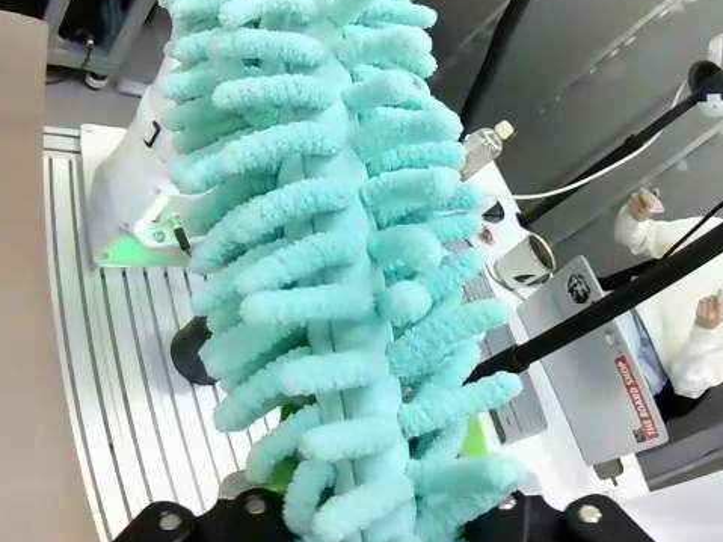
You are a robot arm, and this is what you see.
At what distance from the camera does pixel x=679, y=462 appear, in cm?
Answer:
207.4 centimeters.
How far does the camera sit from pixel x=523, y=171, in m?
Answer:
2.546 meters.
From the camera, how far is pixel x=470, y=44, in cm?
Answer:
275.9 centimeters.
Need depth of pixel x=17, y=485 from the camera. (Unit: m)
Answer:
0.359 meters.
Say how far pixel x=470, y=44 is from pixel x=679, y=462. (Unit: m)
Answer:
2.361 meters.
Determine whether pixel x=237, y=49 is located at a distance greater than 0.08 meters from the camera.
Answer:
Yes.
